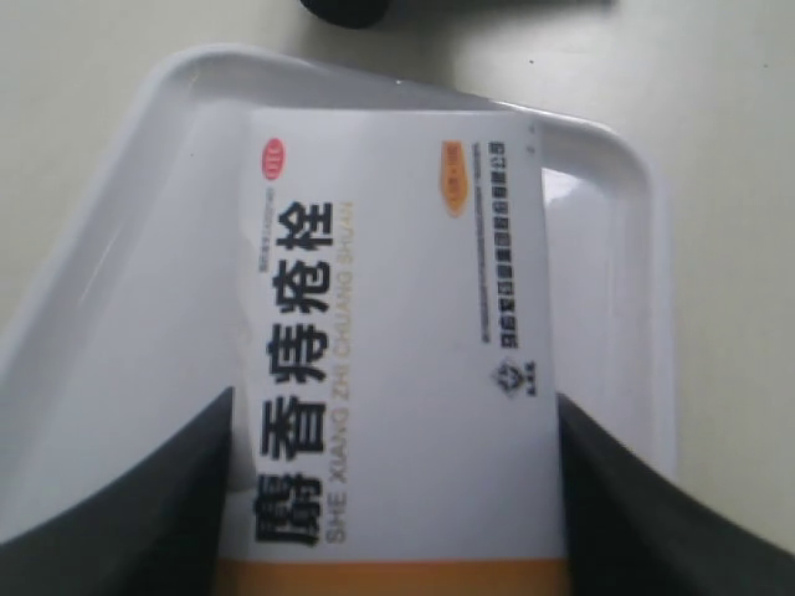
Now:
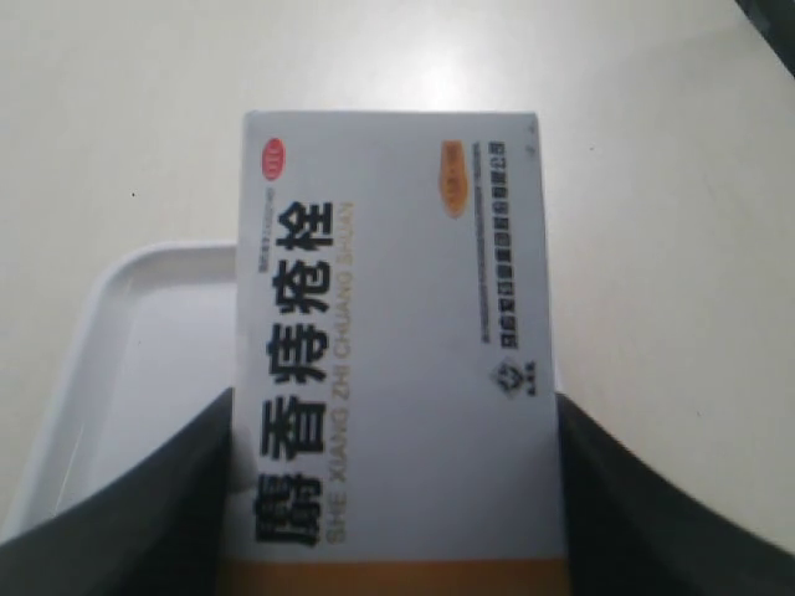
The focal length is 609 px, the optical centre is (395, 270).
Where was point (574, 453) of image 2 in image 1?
on the gripper
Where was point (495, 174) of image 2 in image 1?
moved
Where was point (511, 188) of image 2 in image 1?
moved
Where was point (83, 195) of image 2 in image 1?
out of view
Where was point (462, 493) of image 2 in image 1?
on the gripper
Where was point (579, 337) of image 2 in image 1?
[698, 286]
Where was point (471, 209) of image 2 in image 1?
moved
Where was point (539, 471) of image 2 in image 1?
moved
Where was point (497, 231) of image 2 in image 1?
moved
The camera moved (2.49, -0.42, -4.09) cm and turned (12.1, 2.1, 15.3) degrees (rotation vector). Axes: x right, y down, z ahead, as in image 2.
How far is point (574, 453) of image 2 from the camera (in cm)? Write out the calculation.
Match in image 1: it moves with the camera, so can't triangulate
Depth ≈ 9.1 cm
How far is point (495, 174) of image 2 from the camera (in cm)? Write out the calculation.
Match in image 1: it moved, so can't triangulate
Depth ≈ 10.5 cm
